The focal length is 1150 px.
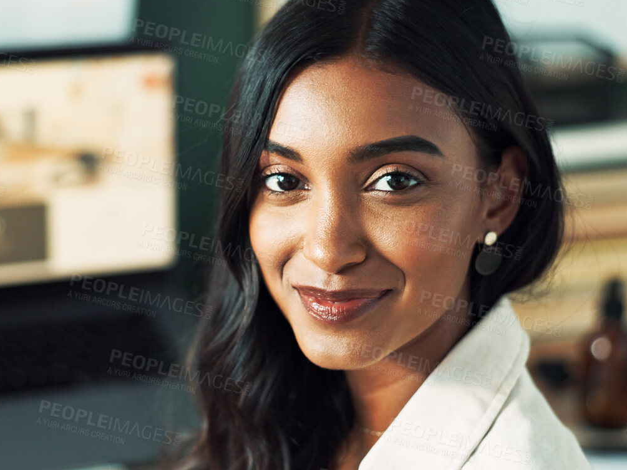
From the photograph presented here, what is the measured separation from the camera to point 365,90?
76 cm

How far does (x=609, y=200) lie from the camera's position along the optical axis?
1.53 meters

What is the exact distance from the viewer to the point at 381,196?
30.6 inches

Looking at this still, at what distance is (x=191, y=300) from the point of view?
1424 millimetres

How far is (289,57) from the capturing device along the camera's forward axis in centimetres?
78

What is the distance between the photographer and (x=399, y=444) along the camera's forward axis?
2.78 feet

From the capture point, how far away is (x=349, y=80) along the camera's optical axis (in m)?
0.76

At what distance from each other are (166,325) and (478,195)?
625 millimetres

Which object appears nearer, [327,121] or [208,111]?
[327,121]

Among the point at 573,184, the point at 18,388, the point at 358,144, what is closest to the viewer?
the point at 358,144

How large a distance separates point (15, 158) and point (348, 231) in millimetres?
658

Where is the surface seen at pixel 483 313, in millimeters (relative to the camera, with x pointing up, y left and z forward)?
(-61, -131, 910)

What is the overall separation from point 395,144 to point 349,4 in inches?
4.1

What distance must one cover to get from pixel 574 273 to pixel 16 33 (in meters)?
0.77

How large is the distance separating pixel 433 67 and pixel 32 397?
26.4 inches

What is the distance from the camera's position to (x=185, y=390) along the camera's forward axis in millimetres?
1280

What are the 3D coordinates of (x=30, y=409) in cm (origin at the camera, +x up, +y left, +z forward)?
(-19, 30, 122)

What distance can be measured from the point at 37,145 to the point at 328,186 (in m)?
0.65

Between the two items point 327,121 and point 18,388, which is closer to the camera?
point 327,121

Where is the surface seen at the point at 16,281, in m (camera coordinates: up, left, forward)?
(-0.06, 0.35, 1.35)

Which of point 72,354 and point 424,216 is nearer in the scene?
point 424,216

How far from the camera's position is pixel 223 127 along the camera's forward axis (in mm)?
876

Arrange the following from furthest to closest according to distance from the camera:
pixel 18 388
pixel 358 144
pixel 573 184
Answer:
1. pixel 573 184
2. pixel 18 388
3. pixel 358 144
